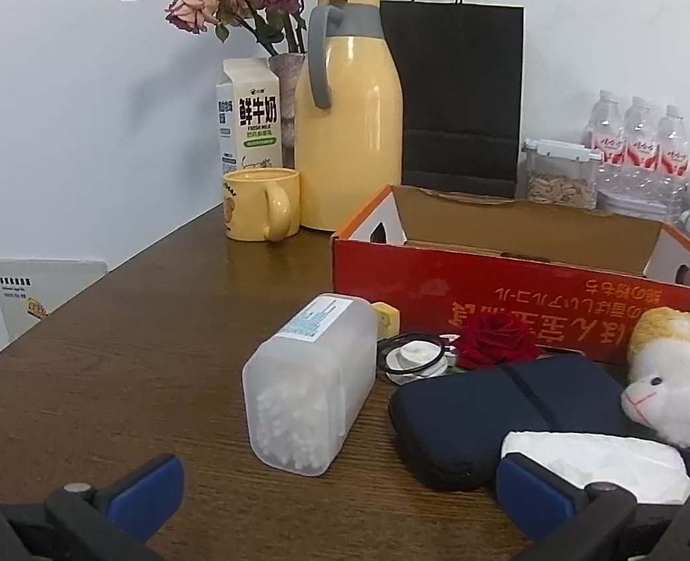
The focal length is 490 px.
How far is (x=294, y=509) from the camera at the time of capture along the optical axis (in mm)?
209

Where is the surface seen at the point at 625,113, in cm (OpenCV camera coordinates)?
(46.7, -29.3, 70.1)

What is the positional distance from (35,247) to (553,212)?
111.7 centimetres

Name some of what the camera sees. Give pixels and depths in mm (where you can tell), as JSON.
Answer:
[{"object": "white-and-yellow plush toy", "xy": [681, 376], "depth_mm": 217}, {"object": "dark zip case", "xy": [502, 410], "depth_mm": 236}, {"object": "yellow jug", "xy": [348, 112], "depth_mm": 567}, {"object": "open red-and-orange cardboard box", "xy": [541, 284], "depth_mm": 320}, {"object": "clear cotton-swab container", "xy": [307, 387]}]

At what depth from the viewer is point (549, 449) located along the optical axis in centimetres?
20.3

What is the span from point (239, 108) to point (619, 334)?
556 mm

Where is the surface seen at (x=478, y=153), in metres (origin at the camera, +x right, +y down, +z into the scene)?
(0.193, -0.188, 0.688)

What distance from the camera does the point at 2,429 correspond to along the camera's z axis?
0.250m

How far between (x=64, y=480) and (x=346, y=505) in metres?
0.152

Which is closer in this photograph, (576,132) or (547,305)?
(547,305)

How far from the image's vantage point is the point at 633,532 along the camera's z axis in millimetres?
75

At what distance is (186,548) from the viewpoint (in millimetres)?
185

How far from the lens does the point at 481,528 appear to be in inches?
7.71

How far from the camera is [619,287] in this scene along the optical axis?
30.5cm

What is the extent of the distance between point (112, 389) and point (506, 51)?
2.106 ft

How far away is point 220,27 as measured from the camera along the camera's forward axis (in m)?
0.629

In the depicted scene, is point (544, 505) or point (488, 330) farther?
point (488, 330)

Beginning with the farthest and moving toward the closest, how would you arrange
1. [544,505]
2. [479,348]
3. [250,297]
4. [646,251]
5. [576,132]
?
[576,132]
[646,251]
[250,297]
[479,348]
[544,505]
